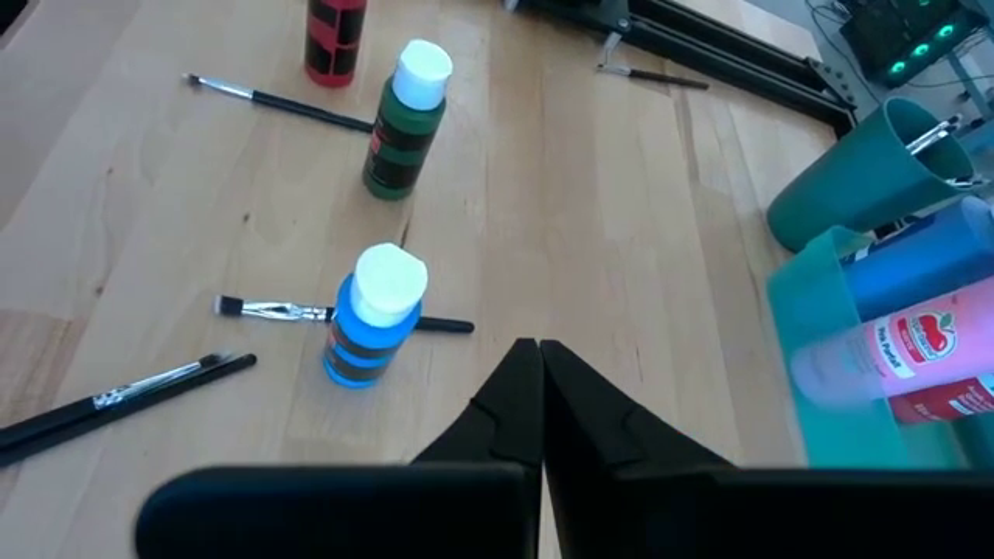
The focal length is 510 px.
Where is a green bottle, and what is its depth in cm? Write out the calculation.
Pixel: (412, 100)
Opposite edges: (378, 113), (437, 128)
Apparent size = √((437 - 378)² + (128 - 113)²) = 61 px
Real size ≈ 3.2 cm
Depth = focal length × real size / apparent size = 510 × 3.2 / 61 = 26.8 cm
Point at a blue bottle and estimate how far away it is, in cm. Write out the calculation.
Pixel: (381, 292)
Opposite edges: (337, 299), (408, 335)
Apparent size = √((408 - 337)² + (335 - 299)²) = 80 px
Real size ≈ 3.1 cm
Depth = focal length × real size / apparent size = 510 × 3.1 / 80 = 19.8 cm
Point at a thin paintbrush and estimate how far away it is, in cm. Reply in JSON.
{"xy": [260, 98], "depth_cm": 31.4}
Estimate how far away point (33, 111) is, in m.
0.263
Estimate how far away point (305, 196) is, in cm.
29.8
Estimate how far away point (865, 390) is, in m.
0.316
